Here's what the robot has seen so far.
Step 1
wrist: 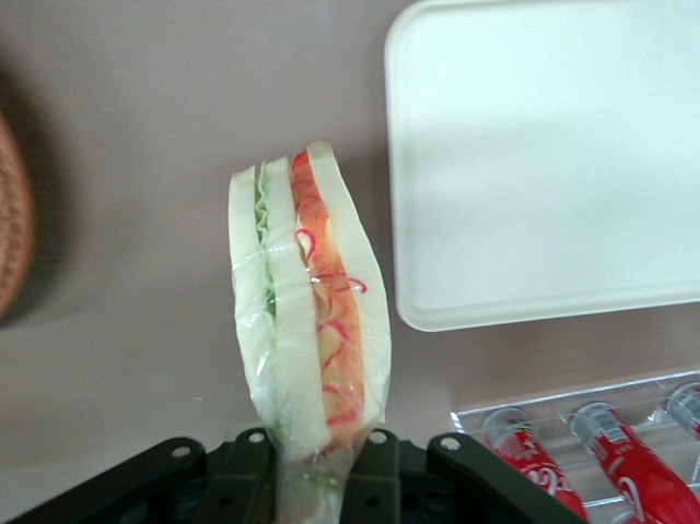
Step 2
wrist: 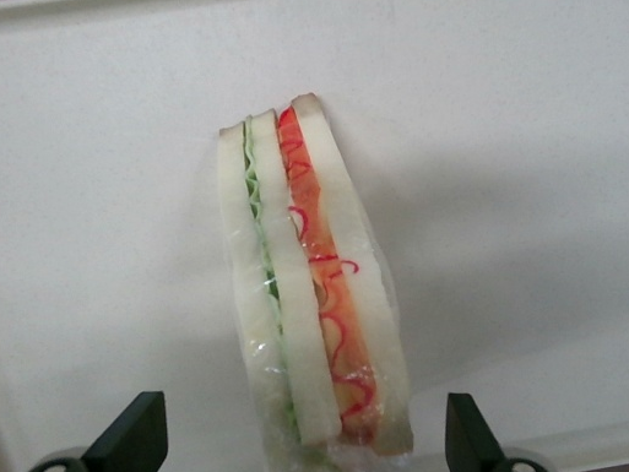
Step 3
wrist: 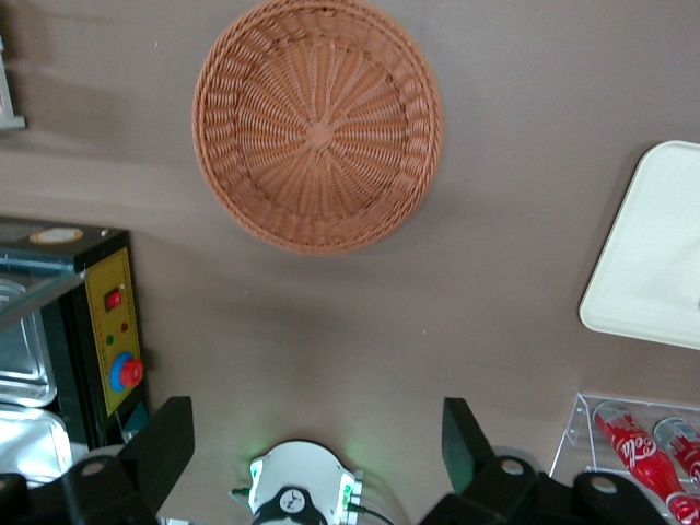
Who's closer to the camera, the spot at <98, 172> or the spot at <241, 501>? The spot at <98, 172>, I think.
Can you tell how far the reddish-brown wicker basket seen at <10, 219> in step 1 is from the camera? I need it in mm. The reddish-brown wicker basket seen at <10, 219> in step 1 sits about 279 millimeters away.
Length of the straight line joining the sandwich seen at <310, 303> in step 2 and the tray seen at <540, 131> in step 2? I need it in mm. Roughly 146 millimeters in a straight line.
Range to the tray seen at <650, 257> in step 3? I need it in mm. 567 millimeters or so.
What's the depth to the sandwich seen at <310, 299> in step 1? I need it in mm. The sandwich seen at <310, 299> in step 1 sits about 131 millimeters away.
